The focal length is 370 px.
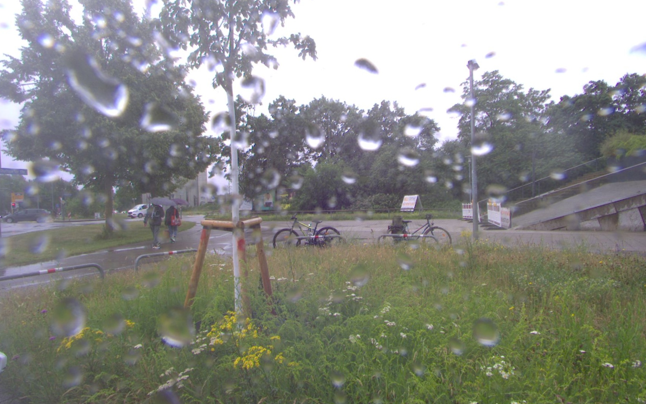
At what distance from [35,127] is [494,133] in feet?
131

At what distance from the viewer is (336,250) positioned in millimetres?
8590

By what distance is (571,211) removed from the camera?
1415cm

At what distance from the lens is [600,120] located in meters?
33.8

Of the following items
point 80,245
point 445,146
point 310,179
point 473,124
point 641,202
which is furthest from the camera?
point 445,146

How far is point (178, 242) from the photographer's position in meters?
14.8

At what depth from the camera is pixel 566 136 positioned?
3471cm

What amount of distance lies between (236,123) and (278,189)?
150ft

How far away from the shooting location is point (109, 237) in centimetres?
1806

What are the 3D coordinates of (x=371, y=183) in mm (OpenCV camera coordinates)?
(6020, -2186, 44958)

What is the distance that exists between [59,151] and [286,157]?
42277mm

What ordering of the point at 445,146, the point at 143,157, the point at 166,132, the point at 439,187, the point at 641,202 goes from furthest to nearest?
1. the point at 445,146
2. the point at 439,187
3. the point at 166,132
4. the point at 143,157
5. the point at 641,202

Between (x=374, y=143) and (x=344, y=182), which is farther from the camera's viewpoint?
(x=374, y=143)

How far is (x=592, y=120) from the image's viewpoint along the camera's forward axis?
33.6 metres

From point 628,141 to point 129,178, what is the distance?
1097 inches

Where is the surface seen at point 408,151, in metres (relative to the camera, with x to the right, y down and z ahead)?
(10.53, -5.89, 44.86)

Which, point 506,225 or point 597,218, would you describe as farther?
point 506,225

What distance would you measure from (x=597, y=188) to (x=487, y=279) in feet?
37.8

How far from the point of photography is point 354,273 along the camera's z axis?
6.33 m

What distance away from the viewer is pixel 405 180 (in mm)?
40472

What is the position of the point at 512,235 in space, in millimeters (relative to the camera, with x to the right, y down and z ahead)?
(6784, 1158, 12969)

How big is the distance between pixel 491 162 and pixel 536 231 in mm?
32618
